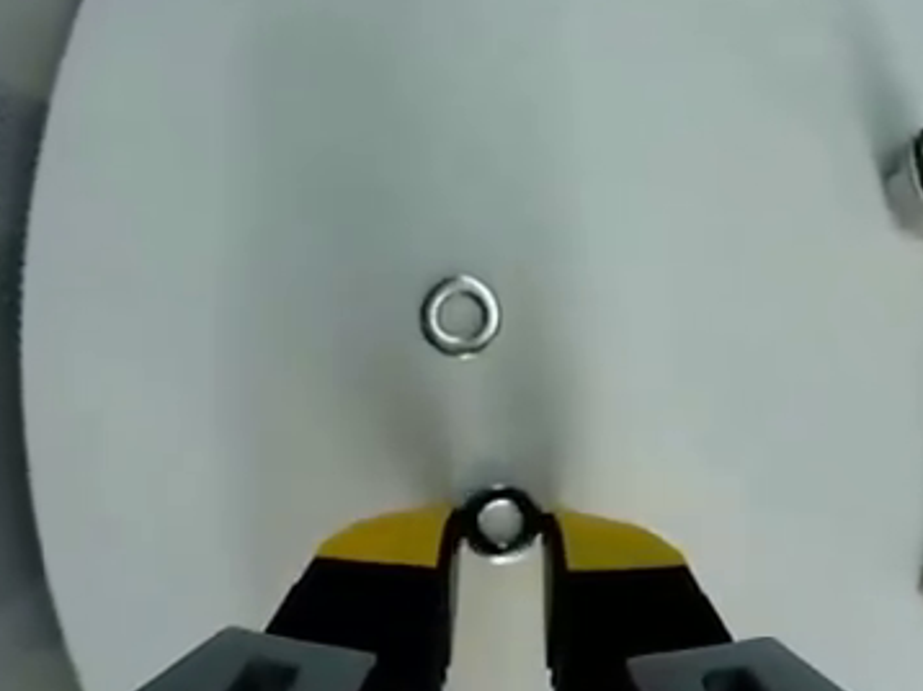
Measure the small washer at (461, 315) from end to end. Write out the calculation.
Physical span ≈ 1.9 cm
Edges: (432, 344), (489, 288)
Span in pixels = √((489 − 432)² + (344 − 288)²) = 80 px
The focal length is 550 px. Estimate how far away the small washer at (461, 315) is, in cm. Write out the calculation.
Depth = focal length × physical span / span in pixels = 550 × 1.9 / 80 = 13.1 cm
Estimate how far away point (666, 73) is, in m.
0.141
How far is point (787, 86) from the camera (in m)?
0.142
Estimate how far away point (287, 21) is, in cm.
14.6
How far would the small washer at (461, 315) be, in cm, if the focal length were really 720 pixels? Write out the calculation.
Depth = focal length × physical span / span in pixels = 720 × 1.9 / 80 = 17.1 cm
